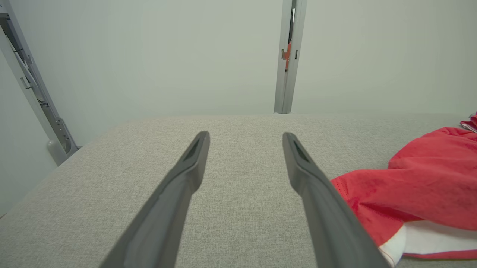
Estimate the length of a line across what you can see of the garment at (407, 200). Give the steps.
Physical size ≈ 13.3 cm
Edge pixels: (403, 147), (412, 255)
Size in the image = √((412 - 403)² + (255 - 147)²) = 108 px
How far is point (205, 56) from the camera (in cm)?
69.7
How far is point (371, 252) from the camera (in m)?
0.050
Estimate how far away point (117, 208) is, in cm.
23.6
